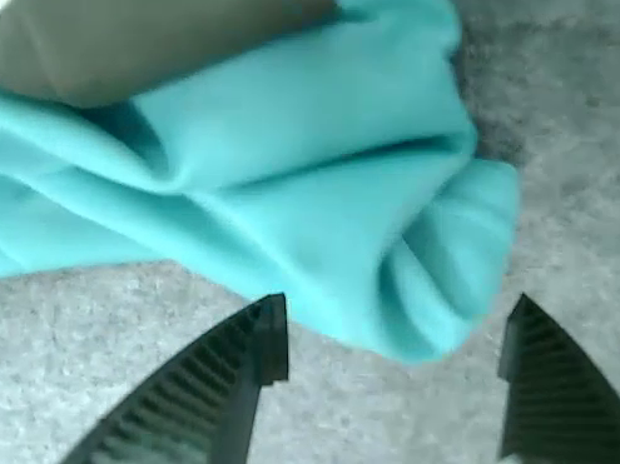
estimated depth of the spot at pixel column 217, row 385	4.0 in
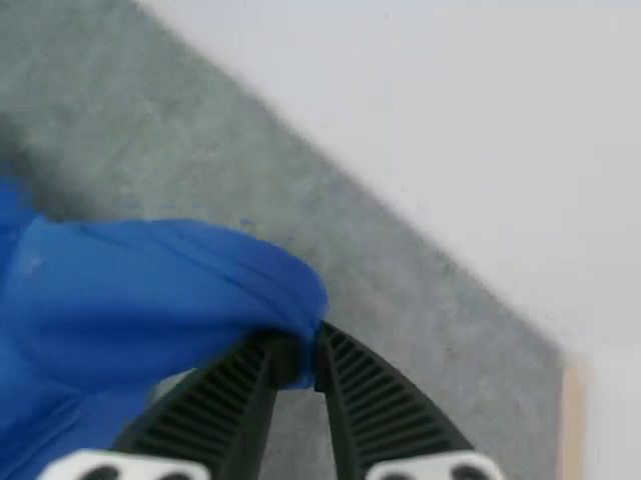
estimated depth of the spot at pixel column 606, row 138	10.6 in
